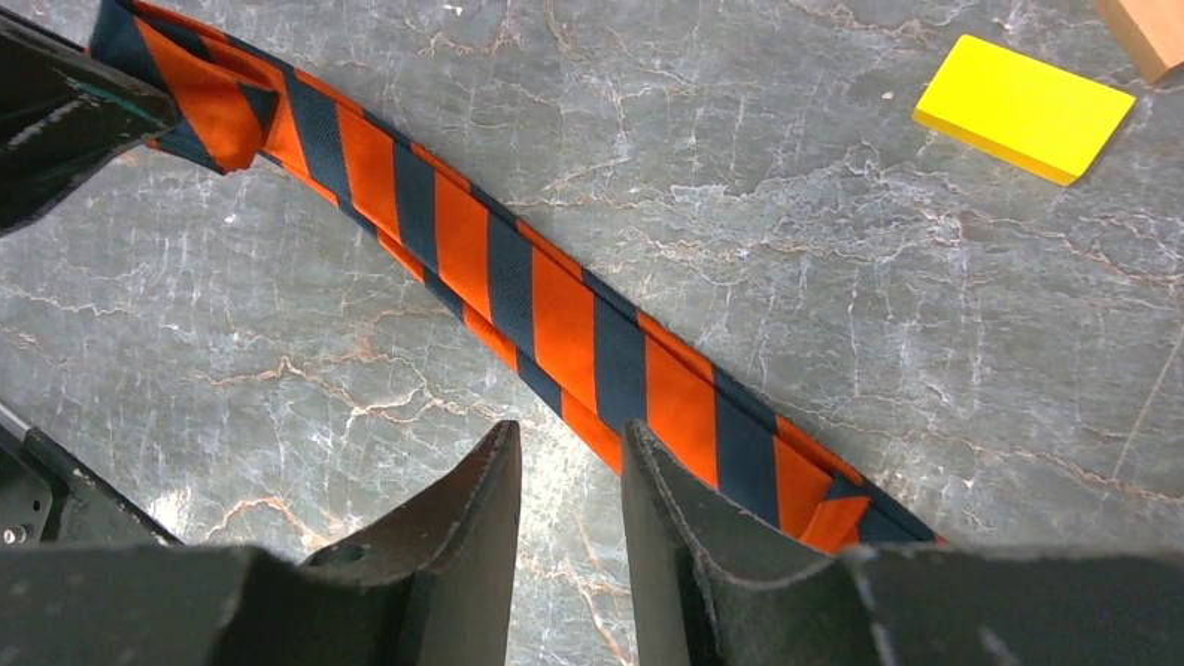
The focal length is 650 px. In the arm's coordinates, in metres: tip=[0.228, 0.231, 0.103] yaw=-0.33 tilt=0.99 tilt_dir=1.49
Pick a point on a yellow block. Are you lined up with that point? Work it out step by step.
Yellow block: pixel (1013, 105)
Spot straight below the gripper: (663, 419)
Error right in the image ≈ 0.111 m
Error up in the image ≈ 0.094 m
Image right, in the arm's axes = (cos(yaw), sin(yaw)) = (cos(-0.33), sin(-0.33)) = (0.946, -0.324)
Image up, in the arm's axes = (-sin(yaw), cos(yaw)) = (0.324, 0.946)
Move = error right × image right + error up × image up = 0.111 × (0.946, -0.324) + 0.094 × (0.324, 0.946) = (0.135, 0.053) m
New position = tip + move = (0.228, 0.231) + (0.135, 0.053) = (0.363, 0.284) m
Distance to move = √(0.135² + 0.053²) = 0.145 m
Lined up (within 0.02 m)? 0.145 ≥ 0.02, so no
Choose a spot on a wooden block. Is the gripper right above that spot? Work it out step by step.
Wooden block: pixel (1174, 33)
Spot straight below the gripper: (663, 419)
Error right in the image ≈ 0.147 m
Error up in the image ≈ 0.107 m
Image right, in the arm's axes = (cos(yaw), sin(yaw)) = (cos(-0.33), sin(-0.33)) = (0.946, -0.324)
Image up, in the arm's axes = (-sin(yaw), cos(yaw)) = (0.324, 0.946)
Move = error right × image right + error up × image up = 0.147 × (0.946, -0.324) + 0.107 × (0.324, 0.946) = (0.174, 0.054) m
New position = tip + move = (0.228, 0.231) + (0.174, 0.054) = (0.402, 0.285) m
Distance to move = √(0.174² + 0.054²) = 0.182 m
Lined up (within 0.02 m)? 0.182 ≥ 0.02, so no
